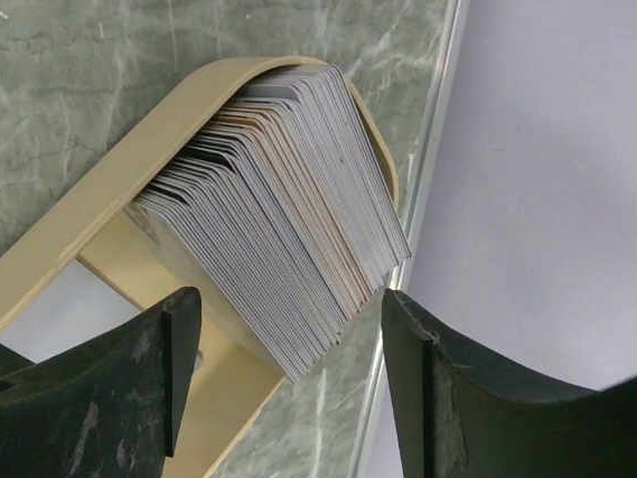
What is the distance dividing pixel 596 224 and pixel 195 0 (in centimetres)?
22.1

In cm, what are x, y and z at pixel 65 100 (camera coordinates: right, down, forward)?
(-8.1, -4.5, 15.3)

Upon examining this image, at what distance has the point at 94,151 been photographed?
0.537 ft

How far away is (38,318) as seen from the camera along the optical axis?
0.161 meters

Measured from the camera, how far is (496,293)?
11.82 inches

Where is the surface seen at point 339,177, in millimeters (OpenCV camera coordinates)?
(7, -20, 158)

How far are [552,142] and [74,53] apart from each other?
0.781 feet

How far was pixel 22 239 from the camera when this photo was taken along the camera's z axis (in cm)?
14.7

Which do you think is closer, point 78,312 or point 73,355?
point 73,355

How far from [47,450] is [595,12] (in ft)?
0.970

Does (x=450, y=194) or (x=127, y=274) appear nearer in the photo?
(x=127, y=274)

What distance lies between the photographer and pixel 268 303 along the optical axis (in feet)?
0.515

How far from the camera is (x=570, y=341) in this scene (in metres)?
0.268

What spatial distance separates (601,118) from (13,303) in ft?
0.883

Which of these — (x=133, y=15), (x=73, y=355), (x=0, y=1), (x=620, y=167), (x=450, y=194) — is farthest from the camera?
(x=450, y=194)

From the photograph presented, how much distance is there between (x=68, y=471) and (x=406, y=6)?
23.3cm

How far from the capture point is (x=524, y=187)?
0.927 ft

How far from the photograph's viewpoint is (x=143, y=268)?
0.590 ft

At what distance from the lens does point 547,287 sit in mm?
276

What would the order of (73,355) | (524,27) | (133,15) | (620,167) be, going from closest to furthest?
(73,355) < (133,15) < (620,167) < (524,27)

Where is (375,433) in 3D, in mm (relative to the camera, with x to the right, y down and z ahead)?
(40, 136, 340)

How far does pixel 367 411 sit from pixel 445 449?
9.94 inches

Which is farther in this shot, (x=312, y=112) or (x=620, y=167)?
(x=620, y=167)
